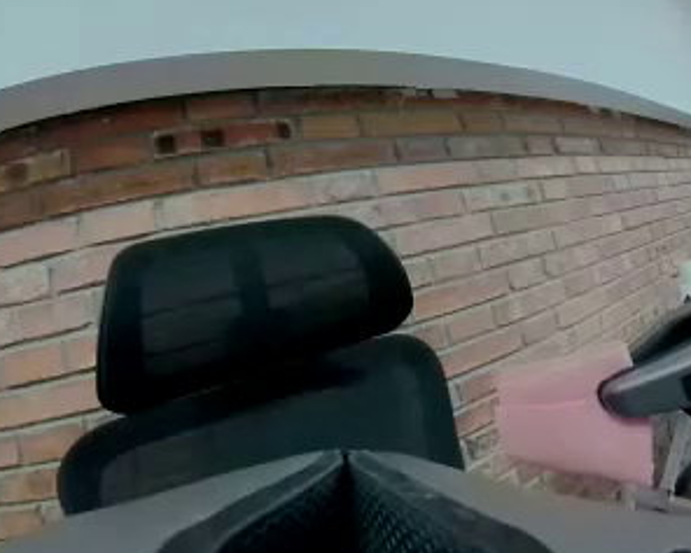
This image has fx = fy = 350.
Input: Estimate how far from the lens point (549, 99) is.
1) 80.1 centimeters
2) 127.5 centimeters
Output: 1
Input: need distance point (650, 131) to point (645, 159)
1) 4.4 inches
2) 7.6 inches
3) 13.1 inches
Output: 2
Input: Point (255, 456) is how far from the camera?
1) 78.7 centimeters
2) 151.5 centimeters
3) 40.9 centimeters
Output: 3
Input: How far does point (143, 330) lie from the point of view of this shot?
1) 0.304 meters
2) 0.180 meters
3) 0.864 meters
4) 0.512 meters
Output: 1
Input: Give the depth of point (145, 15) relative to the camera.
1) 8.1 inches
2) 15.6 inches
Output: 2
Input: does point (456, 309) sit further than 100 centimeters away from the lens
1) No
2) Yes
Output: 1
